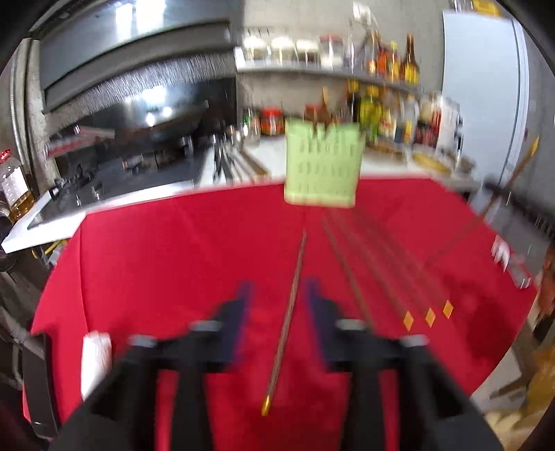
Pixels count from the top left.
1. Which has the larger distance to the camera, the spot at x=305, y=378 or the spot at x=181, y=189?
the spot at x=181, y=189
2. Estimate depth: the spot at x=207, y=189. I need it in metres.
0.435 metres
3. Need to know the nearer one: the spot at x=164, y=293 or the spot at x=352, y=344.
the spot at x=352, y=344
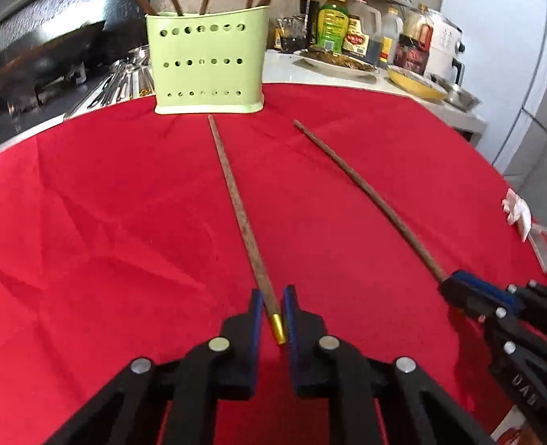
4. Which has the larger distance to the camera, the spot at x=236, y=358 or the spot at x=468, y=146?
the spot at x=468, y=146
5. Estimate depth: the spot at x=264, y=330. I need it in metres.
0.119 metres
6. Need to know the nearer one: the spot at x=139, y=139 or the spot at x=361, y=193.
the spot at x=361, y=193
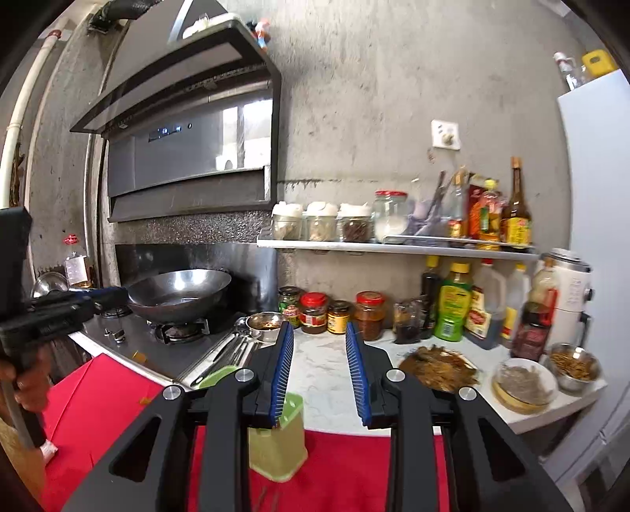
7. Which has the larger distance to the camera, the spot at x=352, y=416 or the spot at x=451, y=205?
the spot at x=451, y=205
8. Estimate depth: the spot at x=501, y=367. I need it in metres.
0.418 metres
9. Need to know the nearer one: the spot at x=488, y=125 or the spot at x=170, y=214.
the spot at x=488, y=125
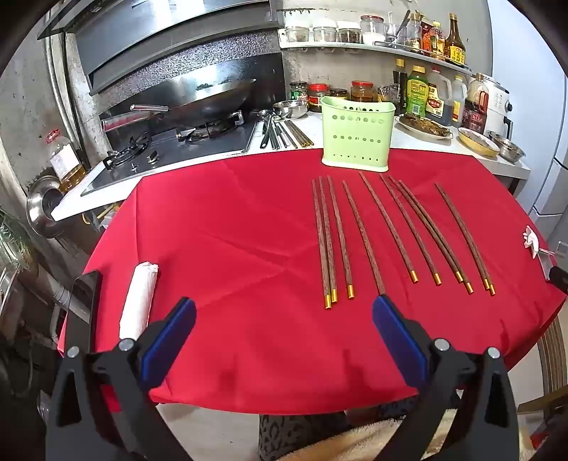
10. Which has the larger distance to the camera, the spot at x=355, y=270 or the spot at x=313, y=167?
the spot at x=313, y=167
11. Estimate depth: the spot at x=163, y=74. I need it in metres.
0.617 metres
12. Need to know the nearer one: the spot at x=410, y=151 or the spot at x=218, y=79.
the spot at x=410, y=151
